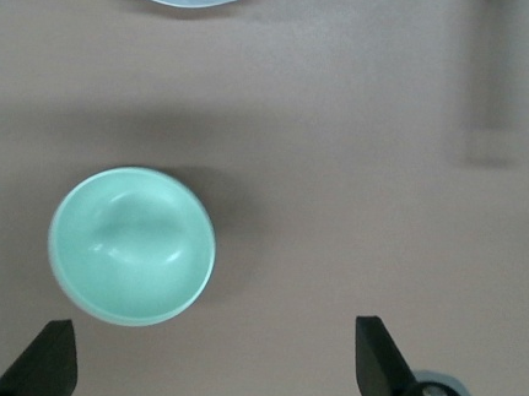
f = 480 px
To grasp the green bowl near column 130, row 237, the jaws have to slide left.
The fingertips would draw level with the green bowl after a forward move of 26 centimeters.
